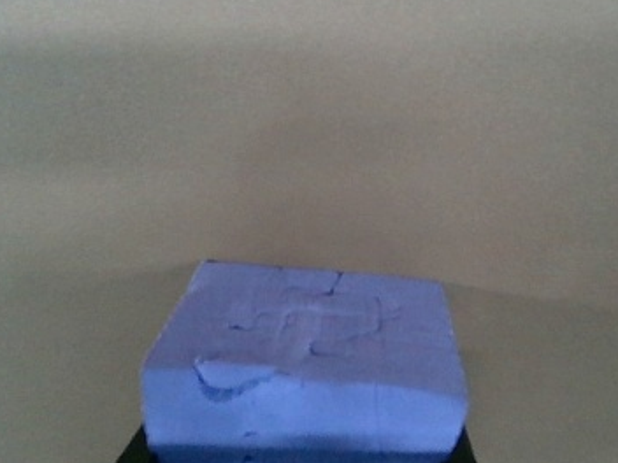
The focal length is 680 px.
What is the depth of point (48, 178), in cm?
16.9
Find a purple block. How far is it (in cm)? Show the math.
Position in the image: (302, 391)
Endpoints: (148, 437), (455, 437)
Apparent span = 455 - 148 = 307 px
Real span ≈ 5.7 cm
Distance from the camera = focal length × real span / apparent span = 680 × 5.7 / 307 = 12.6 cm
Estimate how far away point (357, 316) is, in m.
0.15
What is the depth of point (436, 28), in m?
0.15
